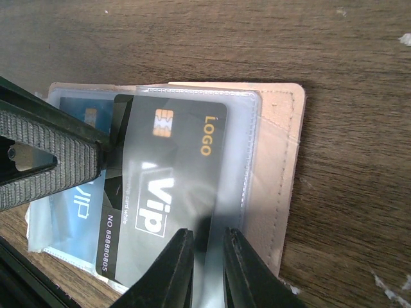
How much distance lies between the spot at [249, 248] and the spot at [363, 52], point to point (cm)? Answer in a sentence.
The estimated distance from the spot at [363, 52] to the spot at [249, 248] is 7.5 cm.
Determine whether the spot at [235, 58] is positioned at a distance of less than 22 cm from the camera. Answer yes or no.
yes
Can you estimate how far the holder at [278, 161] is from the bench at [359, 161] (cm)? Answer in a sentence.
The distance from the bench at [359, 161] to the holder at [278, 161] is 2.6 cm.
